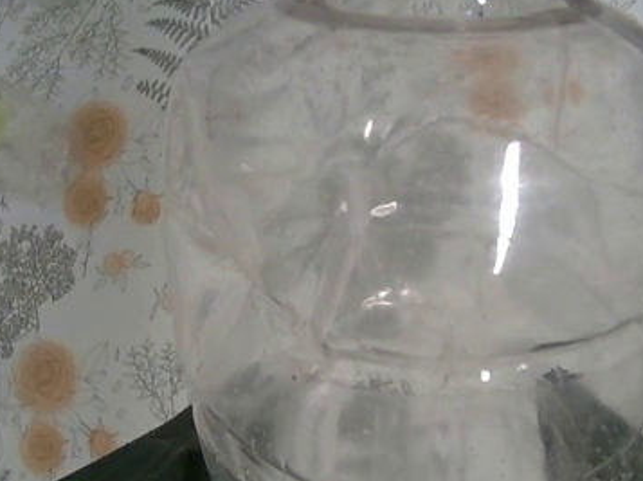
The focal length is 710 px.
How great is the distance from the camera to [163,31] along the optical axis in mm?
445

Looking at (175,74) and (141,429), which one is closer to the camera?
(141,429)

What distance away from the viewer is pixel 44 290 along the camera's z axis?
440 millimetres

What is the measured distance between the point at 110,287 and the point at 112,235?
3.1 centimetres

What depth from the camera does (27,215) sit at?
450mm

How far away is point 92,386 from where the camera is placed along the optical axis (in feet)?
1.39

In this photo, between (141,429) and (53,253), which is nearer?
(141,429)

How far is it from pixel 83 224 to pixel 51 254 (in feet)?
0.09

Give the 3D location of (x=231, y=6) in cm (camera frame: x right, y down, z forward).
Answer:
(-5.2, -13.8, 43.6)

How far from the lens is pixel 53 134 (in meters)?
0.45

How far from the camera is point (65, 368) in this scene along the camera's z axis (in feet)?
1.41

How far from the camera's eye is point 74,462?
41.9 cm

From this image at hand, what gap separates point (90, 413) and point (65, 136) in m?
0.17

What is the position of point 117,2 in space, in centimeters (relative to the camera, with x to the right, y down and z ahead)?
(-12.2, -14.4, 45.6)

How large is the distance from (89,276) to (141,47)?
141 millimetres

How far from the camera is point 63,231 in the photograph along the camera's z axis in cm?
44.2

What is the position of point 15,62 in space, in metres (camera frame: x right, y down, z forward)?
(-0.188, -0.109, 0.468)

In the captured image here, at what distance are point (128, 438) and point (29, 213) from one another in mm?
150

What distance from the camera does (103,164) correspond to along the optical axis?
17.40 inches

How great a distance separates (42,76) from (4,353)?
171 mm
